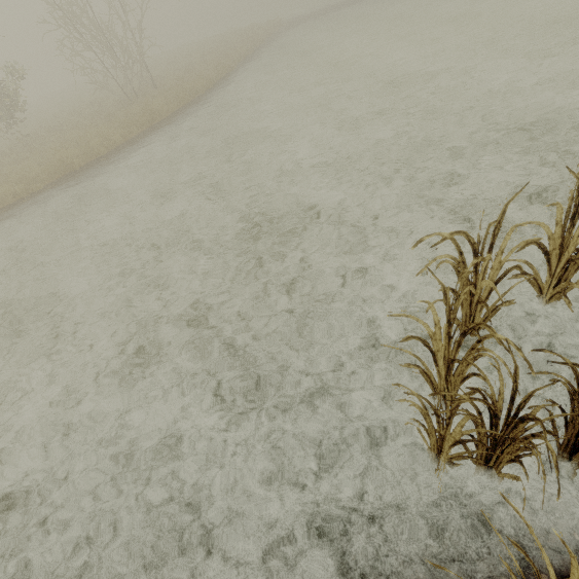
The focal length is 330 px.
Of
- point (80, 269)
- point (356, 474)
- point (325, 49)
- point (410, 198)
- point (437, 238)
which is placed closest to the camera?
point (356, 474)

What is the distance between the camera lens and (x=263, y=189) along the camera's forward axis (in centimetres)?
730

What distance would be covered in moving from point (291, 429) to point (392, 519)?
113 centimetres

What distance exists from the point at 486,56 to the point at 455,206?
26.2ft

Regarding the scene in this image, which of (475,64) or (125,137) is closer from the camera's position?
(475,64)

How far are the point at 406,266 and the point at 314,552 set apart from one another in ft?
11.1

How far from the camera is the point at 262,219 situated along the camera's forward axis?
21.0ft

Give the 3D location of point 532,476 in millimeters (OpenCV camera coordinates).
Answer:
(1883, 1450, 2690)

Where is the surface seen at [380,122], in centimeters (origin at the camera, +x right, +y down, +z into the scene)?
(229, -424, 832)

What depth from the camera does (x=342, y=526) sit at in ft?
9.04

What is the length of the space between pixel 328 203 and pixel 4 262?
327 inches

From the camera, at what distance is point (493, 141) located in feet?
20.7

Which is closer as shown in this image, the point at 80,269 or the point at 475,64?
the point at 80,269

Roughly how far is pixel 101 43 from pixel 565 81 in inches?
761

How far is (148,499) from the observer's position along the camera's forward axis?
129 inches

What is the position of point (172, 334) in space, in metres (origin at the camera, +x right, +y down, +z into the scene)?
(-1.73, 0.66, 4.80)

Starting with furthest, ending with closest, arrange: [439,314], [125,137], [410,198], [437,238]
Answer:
[125,137] > [410,198] > [437,238] > [439,314]

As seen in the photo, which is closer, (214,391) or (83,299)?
(214,391)

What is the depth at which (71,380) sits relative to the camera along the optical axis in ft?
15.3

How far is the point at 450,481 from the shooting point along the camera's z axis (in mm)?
2792

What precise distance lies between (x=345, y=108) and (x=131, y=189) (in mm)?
6788

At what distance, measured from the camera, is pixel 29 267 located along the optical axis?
297 inches

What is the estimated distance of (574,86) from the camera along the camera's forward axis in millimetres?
7050
